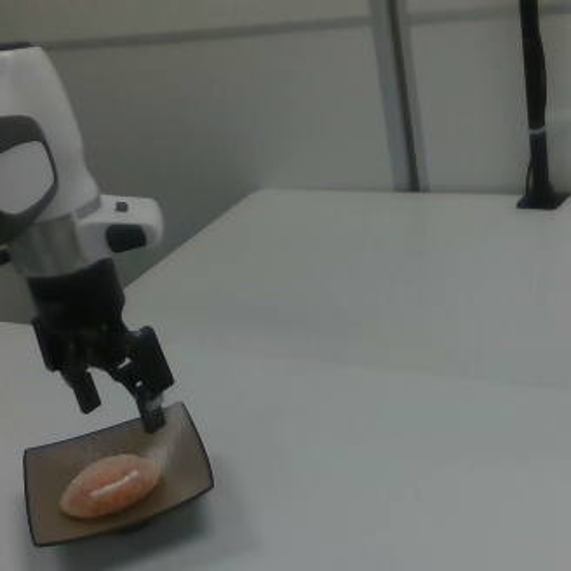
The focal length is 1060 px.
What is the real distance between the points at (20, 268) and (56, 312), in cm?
4.7
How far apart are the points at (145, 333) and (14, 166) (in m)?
0.19
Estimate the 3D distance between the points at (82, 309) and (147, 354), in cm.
6.6
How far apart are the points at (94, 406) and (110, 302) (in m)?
0.15
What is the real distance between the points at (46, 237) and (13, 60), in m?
0.14
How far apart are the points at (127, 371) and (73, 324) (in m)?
0.07
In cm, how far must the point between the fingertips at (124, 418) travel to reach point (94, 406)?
4.4
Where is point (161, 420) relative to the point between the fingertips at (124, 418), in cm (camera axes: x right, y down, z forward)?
4.0, 0.2, -3.9
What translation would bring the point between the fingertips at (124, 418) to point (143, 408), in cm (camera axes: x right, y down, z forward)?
2.6, -0.9, -5.0
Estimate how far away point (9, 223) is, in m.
0.78
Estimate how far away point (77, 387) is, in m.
1.01
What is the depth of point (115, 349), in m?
0.93
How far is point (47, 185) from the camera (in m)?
0.80
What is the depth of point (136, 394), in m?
0.94
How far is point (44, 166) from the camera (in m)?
0.80
